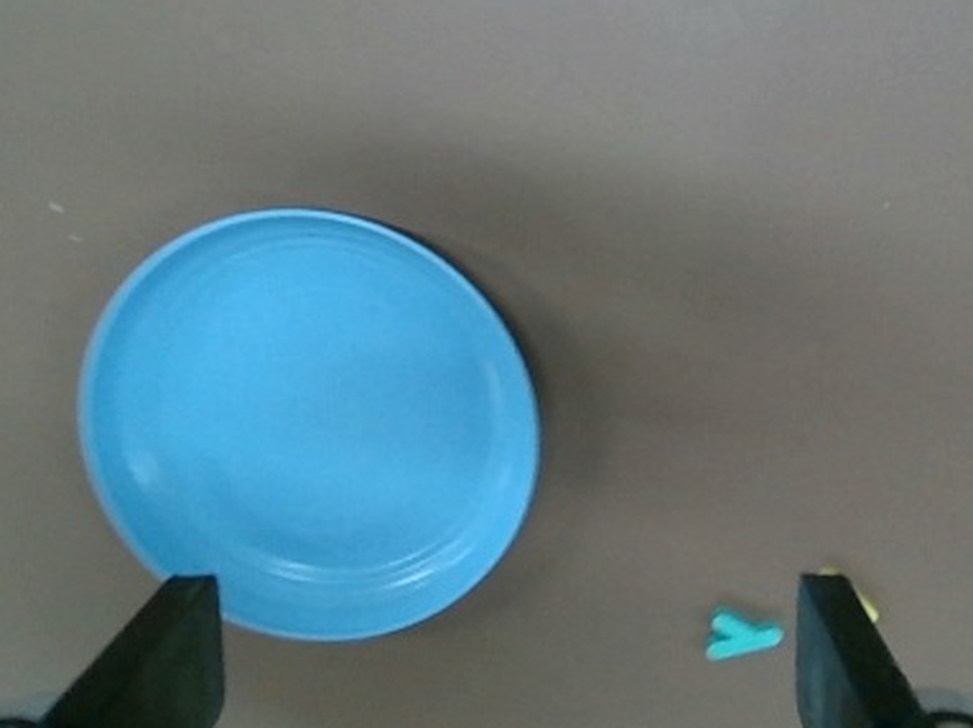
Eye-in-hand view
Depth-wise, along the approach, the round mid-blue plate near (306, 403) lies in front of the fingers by 27.3 centimetres.
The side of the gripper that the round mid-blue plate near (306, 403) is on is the left.
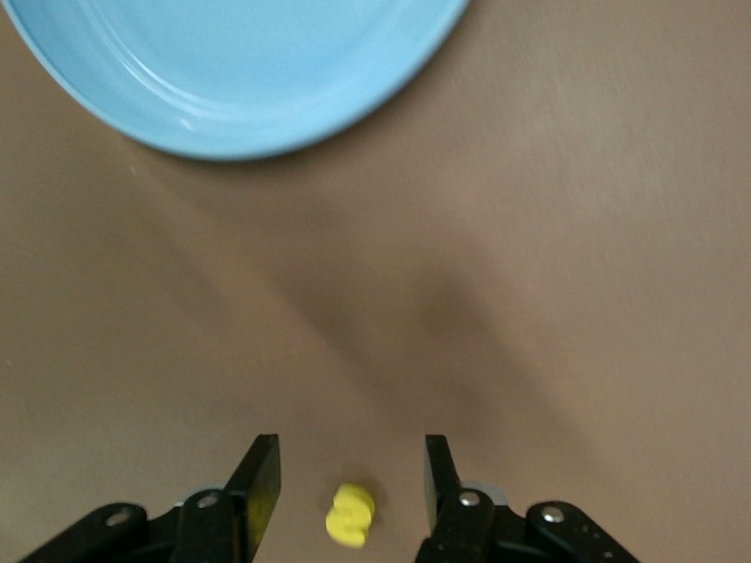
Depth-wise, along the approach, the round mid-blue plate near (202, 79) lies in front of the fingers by 3.2 centimetres.
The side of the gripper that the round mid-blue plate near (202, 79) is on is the left.
